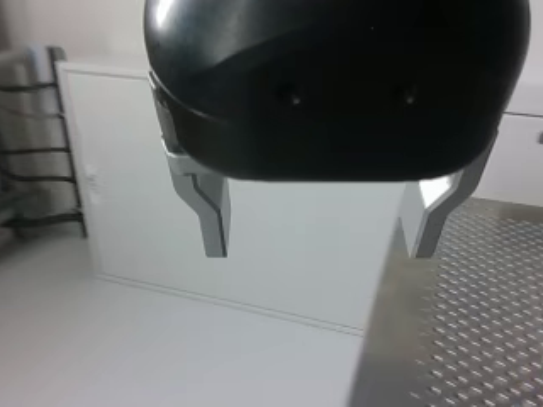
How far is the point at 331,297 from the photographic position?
147.3 centimetres

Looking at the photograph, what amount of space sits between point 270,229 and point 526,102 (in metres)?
0.712

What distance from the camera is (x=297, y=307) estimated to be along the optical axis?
152.8 centimetres

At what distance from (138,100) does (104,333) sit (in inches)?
26.41

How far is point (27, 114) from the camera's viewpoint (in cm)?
177.8

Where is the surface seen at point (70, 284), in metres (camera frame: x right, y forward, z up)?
(-0.667, 1.721, -0.268)

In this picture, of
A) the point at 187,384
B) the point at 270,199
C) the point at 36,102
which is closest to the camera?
the point at 187,384

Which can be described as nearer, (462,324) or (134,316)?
(462,324)

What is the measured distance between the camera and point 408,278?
0.555m

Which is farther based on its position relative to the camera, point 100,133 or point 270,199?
point 100,133

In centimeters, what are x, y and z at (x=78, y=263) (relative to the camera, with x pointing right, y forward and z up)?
(-68.2, 183.8, -21.4)

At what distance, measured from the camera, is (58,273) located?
177.7 cm

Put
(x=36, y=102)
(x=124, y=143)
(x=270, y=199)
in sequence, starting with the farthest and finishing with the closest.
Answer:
(x=36, y=102), (x=124, y=143), (x=270, y=199)

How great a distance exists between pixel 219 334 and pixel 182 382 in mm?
209

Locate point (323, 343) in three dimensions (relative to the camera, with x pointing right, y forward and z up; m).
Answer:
(0.148, 1.461, -0.401)

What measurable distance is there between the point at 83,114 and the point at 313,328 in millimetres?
920

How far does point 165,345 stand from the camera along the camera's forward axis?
4.750 feet

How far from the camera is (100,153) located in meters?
1.559

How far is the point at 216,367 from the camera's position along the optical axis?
1.366 m

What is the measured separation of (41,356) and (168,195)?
55.9 cm

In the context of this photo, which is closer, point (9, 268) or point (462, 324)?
point (462, 324)

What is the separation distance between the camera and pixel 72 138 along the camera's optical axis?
5.163ft

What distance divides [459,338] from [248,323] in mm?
1131
